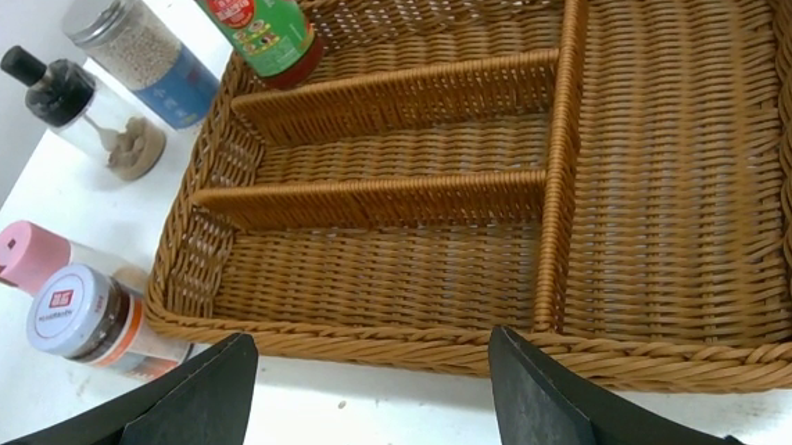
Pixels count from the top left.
closer to viewer the wicker tray at [684, 280] vs the white-lidded jar at [86, 319]	The wicker tray
the white-lidded jar at [86, 319] width (real)	2 inches
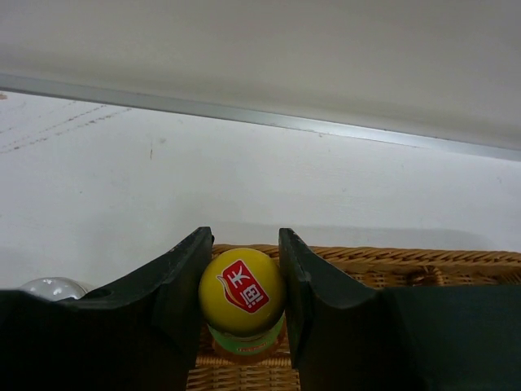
closer to viewer the yellow-capped jar at [241, 287] vs the wicker tray at [380, 268]	The yellow-capped jar
the yellow-capped jar at [241, 287] width (real)	1 inch
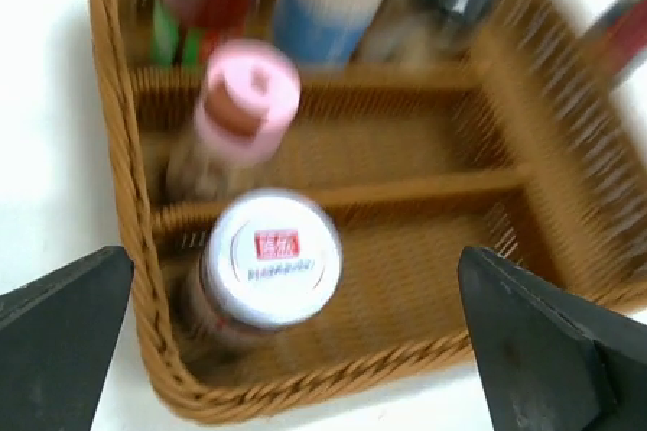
closer to viewer the wicker tray at [501, 149] vs the white-lidded jar at [267, 269]	The white-lidded jar
